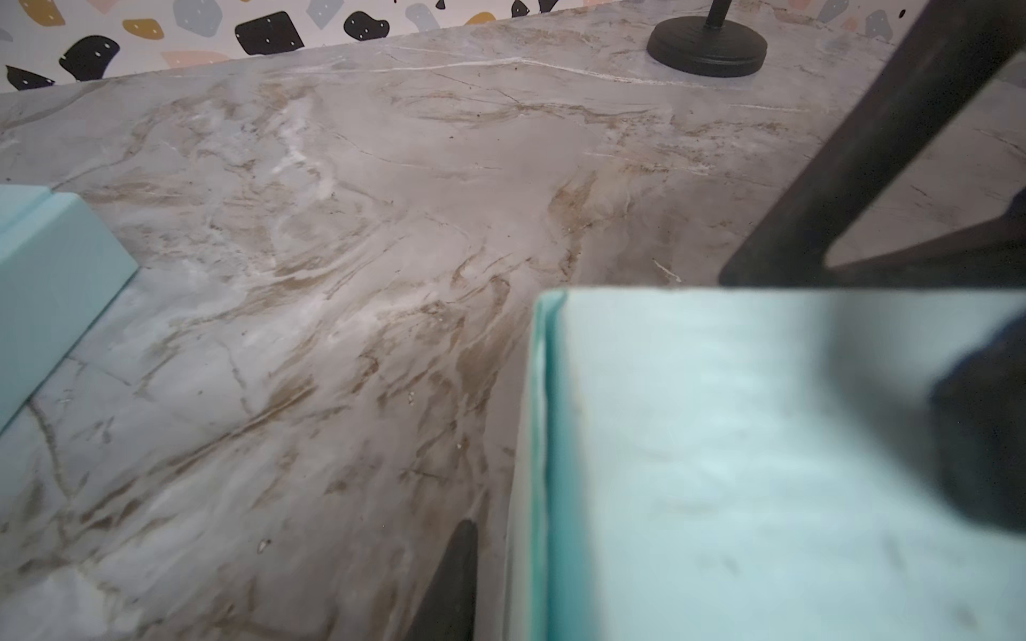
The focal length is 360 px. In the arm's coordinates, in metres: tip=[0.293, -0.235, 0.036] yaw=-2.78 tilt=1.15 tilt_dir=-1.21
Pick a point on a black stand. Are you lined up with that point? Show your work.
Black stand: at (707, 47)
Where the gripper would land if lowered vertically: (501, 565)
Gap right in the picture ~ 0.194 m
Gap up in the picture ~ 0.395 m
Picture right, in the arm's axes = (cos(yaw), sin(yaw)) = (cos(-2.78), sin(-2.78)) = (-0.935, -0.354)
Picture up, in the arm's axes = (-sin(yaw), cos(yaw)) = (0.354, -0.935)
Move = gap right * picture right + gap up * picture up = 0.194 * (-0.935, -0.354) + 0.395 * (0.354, -0.935) = (-0.042, -0.438) m
New position = tip + move = (0.293, -0.235) + (-0.042, -0.438) = (0.251, -0.673) m
Distance to move = sqrt((-0.042)**2 + (-0.438)**2) = 0.440 m
Lined up (within 0.02 m)? 0.440 >= 0.02, so no
